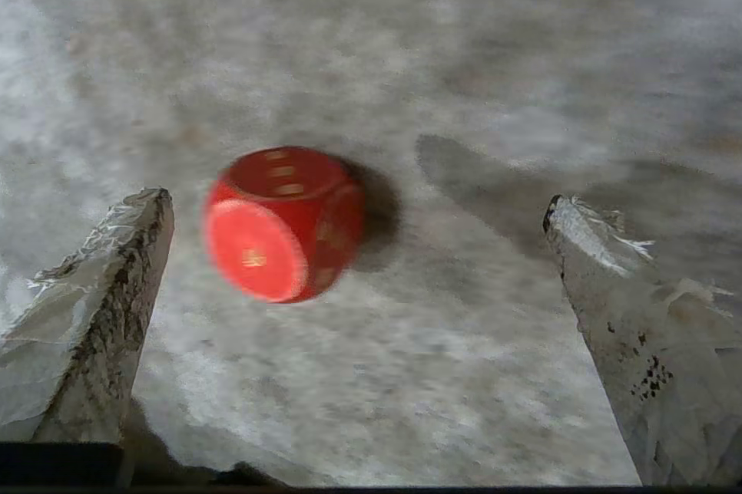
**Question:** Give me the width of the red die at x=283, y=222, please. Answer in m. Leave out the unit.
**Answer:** 0.064

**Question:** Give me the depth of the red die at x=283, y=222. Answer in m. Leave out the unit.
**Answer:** 0.177

